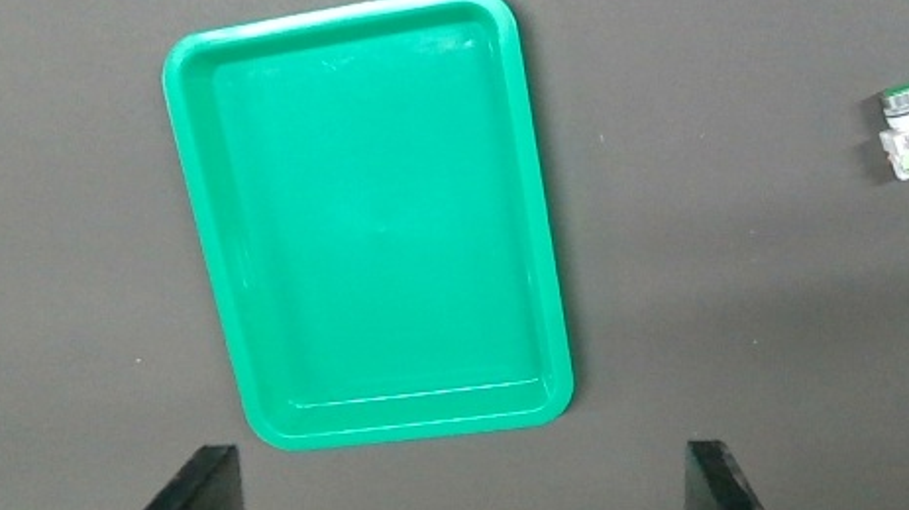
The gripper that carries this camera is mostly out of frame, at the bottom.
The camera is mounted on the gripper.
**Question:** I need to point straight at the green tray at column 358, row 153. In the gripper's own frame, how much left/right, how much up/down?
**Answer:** 109 mm to the left, then 65 mm up

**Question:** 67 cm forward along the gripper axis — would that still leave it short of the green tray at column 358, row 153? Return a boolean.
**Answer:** false

